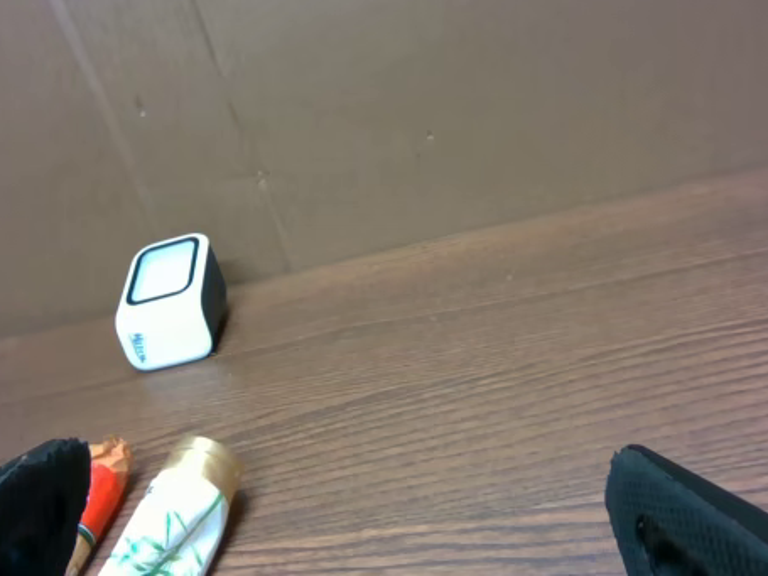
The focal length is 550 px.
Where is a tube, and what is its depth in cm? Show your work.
Location: (167, 544)
Endpoints: (142, 500), (219, 543)
Apparent size = sqrt((219 - 142)**2 + (543 - 500)**2) = 88 px
Real size ~ 4.9 cm
Distance = focal length * real size / apparent size = 550 * 4.9 / 88 = 30.6 cm
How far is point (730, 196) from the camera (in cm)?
52.7
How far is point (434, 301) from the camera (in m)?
0.506
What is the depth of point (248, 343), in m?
0.535
